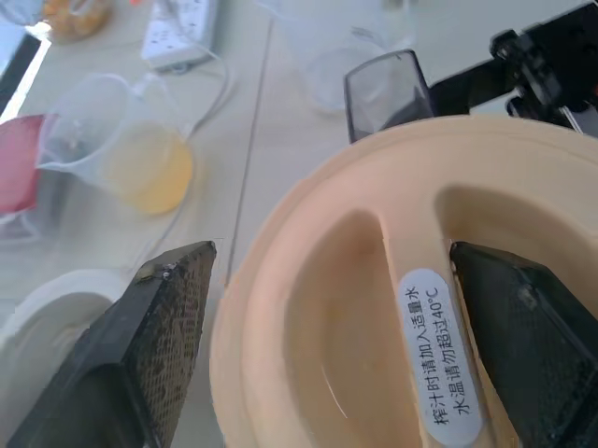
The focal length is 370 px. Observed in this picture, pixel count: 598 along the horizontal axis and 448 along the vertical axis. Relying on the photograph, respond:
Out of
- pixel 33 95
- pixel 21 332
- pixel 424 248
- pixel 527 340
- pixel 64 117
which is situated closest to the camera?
pixel 527 340

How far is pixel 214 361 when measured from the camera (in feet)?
0.36

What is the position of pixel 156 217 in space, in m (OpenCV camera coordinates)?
(-0.146, -0.008, 0.384)

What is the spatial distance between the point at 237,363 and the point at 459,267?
6.5 centimetres

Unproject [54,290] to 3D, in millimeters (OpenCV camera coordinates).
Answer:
(-126, 35, 191)

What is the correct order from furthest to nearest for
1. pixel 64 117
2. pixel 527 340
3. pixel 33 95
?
pixel 33 95 > pixel 64 117 > pixel 527 340

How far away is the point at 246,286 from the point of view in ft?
0.38

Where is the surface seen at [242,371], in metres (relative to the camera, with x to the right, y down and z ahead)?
(-0.015, 0.041, 0.102)

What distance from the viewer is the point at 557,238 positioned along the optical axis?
0.09m

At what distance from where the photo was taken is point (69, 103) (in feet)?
1.09

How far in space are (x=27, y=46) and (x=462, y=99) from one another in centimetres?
74.0

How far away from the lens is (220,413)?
0.330 feet

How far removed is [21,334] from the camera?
19.0cm

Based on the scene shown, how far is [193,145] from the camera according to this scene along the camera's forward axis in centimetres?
40.7

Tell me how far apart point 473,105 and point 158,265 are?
6.99 inches

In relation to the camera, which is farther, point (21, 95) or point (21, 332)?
point (21, 95)

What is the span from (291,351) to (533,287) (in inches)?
2.42

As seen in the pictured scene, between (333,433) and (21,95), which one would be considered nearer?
(333,433)

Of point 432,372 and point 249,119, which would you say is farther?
point 249,119

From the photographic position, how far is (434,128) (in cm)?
11.3

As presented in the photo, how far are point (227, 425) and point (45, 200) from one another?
402mm

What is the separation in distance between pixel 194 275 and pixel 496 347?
0.220ft

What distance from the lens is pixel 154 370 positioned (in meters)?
0.06
